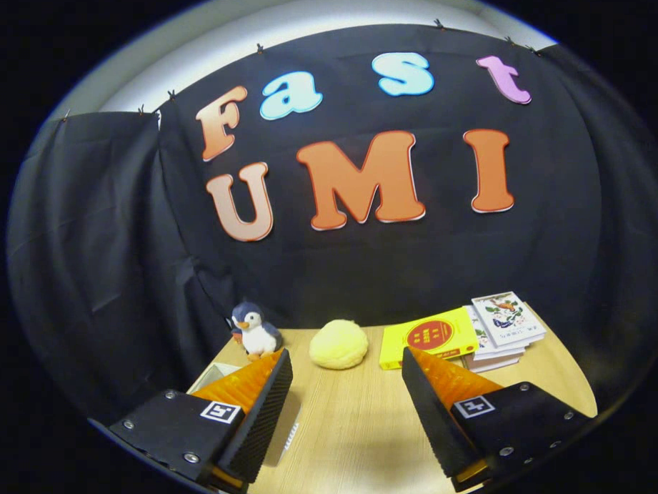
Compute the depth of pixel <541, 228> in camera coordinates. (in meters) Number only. 0.554
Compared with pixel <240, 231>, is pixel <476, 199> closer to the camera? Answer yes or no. yes
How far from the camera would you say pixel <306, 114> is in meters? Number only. 0.651
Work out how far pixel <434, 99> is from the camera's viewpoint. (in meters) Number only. 0.528
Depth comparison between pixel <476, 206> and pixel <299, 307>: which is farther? pixel <299, 307>
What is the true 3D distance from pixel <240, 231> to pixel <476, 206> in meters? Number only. 0.861
